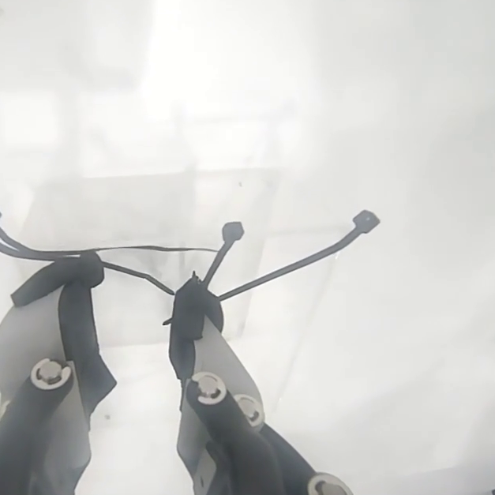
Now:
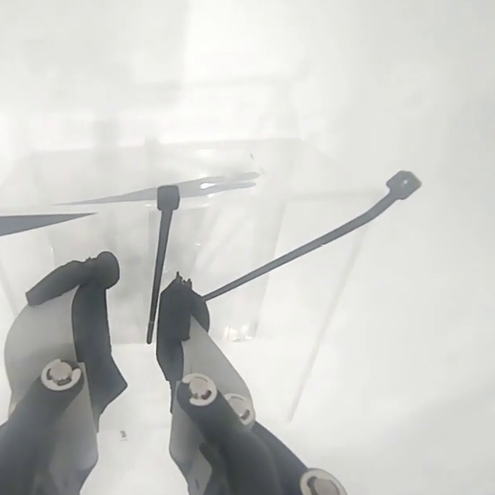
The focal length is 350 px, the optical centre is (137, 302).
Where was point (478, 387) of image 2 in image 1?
[419, 383]
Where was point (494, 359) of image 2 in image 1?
[435, 360]
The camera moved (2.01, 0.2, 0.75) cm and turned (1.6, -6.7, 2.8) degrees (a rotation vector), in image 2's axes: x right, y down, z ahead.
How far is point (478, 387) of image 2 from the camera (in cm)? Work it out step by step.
Same point in image 1: (419, 383)
Lens distortion: small
Corrected for the turn = (419, 383) rotated by (-1.6, 6.7, -2.8) degrees = (501, 387)
Disparity in x = 501 − 478 = 23 px
Pixels from centre = 501 − 137 = 364 px
Depth = (focal length × move right − pixels from centre × move ahead) ÷ disparity = (350 × 2.01 − 364 × 0.75) ÷ 23 = (703.5 − 273) ÷ 23 = 430.5 ÷ 23 = 18.7 cm
